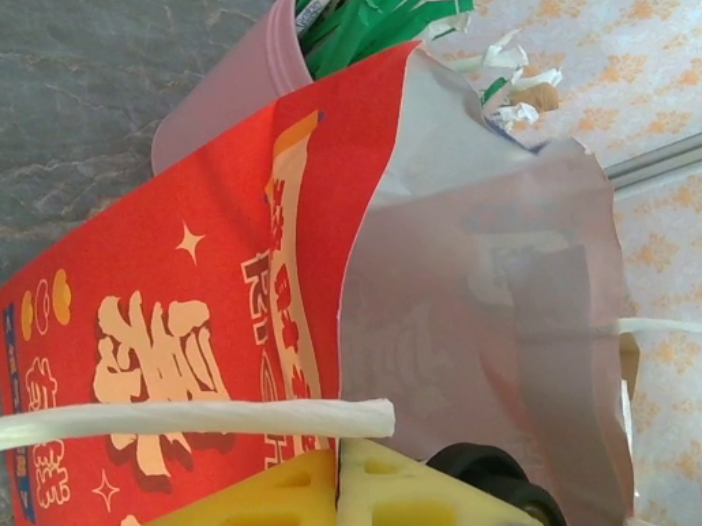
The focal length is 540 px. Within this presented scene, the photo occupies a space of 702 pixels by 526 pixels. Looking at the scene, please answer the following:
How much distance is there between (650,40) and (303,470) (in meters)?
0.67

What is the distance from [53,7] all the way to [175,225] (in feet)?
0.90

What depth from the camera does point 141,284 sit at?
0.551ft

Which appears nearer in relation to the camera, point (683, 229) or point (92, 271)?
point (92, 271)

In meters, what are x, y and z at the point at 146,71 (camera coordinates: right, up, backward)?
(-0.144, 0.135, -0.374)

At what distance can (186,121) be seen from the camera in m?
0.33

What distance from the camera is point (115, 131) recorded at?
34.6 centimetres

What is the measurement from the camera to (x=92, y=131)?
0.34 meters

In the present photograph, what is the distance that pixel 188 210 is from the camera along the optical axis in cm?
15.2

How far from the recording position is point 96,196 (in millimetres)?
326

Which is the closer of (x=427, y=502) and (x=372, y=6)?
(x=427, y=502)

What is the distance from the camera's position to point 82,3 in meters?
0.35

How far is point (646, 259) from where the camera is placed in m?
0.78

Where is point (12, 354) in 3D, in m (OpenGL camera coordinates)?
(-0.157, -0.043, -0.243)

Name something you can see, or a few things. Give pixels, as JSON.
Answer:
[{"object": "white twisted handle", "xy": [157, 421]}]

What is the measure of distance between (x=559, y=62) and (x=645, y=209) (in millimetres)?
298

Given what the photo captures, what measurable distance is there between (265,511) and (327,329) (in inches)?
1.40

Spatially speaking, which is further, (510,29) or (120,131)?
(510,29)
